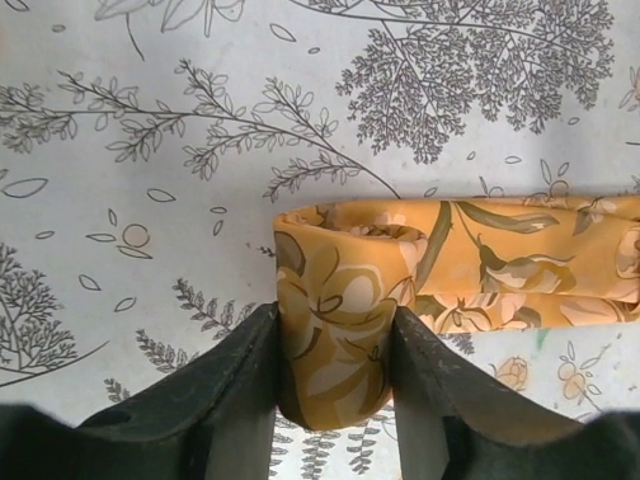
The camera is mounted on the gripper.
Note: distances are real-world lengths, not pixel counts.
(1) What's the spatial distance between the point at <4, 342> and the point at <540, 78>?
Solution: Around 20.3 cm
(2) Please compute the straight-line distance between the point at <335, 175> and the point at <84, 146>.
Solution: Around 7.7 cm
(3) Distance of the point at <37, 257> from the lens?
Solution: Around 15.8 cm
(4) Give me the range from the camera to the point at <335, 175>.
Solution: Around 18.5 cm
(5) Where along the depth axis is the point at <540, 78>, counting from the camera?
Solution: Around 20.7 cm
